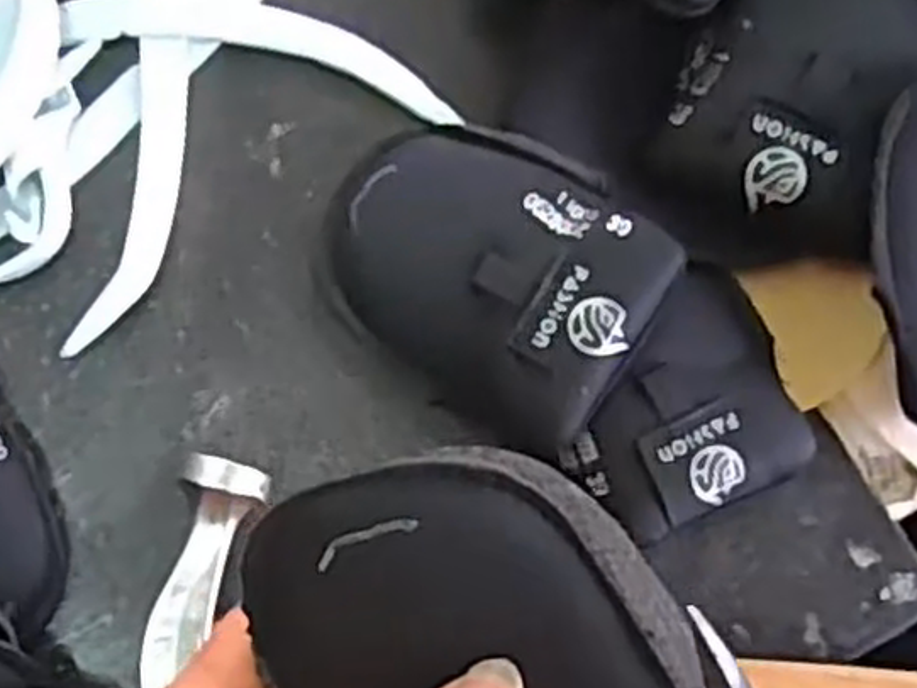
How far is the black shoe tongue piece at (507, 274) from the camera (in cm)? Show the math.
Edge pixels: (344, 181), (623, 367)
True span: about 9.9 cm
Apparent span = sqrt((623 - 344)^2 + (367 - 181)^2) = 335 px
Focal length: about 1160 px
Depth = focal length * true span / apparent span = 1160 * 9.9 / 335 = 34.3 cm
